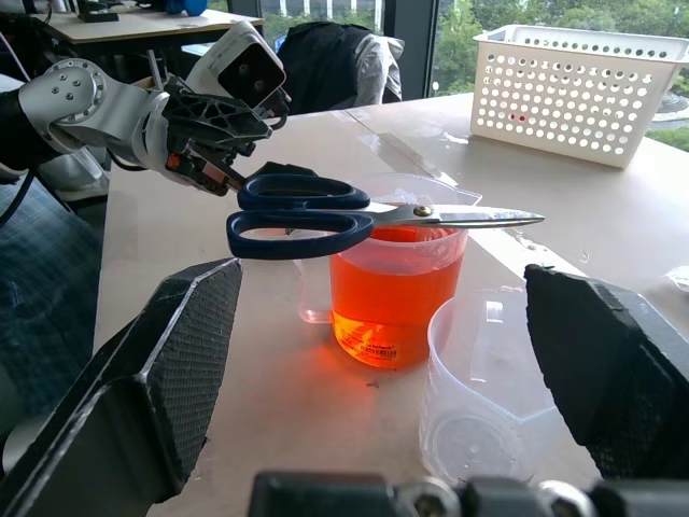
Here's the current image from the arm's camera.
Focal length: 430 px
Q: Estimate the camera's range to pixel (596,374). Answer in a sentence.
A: That's 0.074 meters.
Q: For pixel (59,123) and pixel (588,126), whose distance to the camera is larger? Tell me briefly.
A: Looks like pixel (588,126).
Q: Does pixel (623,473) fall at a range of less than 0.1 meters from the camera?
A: yes
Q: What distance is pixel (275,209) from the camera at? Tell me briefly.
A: About 0.194 meters.
